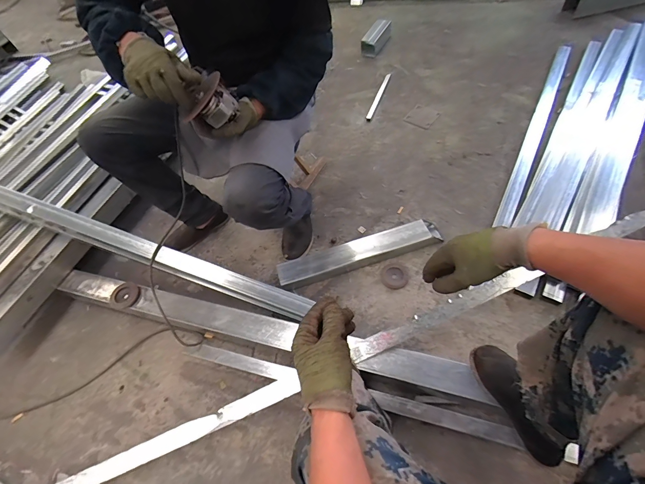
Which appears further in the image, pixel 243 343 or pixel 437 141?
pixel 437 141

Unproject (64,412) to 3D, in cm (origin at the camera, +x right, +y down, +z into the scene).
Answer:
(-72.9, 48.4, 93.2)

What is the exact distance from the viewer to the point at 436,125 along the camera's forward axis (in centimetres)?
137.7

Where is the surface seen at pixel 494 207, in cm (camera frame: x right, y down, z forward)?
(60.0, -11.9, 114.9)

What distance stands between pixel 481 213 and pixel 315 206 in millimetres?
586

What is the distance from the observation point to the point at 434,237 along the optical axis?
105.4 centimetres

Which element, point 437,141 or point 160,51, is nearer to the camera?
point 160,51

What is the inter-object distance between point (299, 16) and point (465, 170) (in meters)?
0.82

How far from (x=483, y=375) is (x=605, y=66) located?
153.2cm

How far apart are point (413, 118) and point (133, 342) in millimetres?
1347

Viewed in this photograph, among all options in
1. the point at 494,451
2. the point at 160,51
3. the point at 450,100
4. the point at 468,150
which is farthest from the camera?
the point at 450,100

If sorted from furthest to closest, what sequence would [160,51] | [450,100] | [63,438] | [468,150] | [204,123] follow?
[450,100], [468,150], [63,438], [204,123], [160,51]

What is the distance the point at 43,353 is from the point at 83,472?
42.7cm

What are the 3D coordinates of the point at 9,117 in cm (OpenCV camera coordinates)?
(-155.1, -62.0, 163.6)

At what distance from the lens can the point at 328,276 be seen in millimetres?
1068

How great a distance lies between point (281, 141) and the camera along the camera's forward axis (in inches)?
31.69

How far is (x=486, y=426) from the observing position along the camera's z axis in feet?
2.50

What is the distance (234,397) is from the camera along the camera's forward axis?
36.10 inches

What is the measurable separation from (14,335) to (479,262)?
1.30 meters

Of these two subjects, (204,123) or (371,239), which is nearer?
(204,123)

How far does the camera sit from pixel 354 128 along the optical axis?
1.40 m

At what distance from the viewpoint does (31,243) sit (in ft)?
3.45

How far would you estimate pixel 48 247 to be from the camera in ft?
3.49
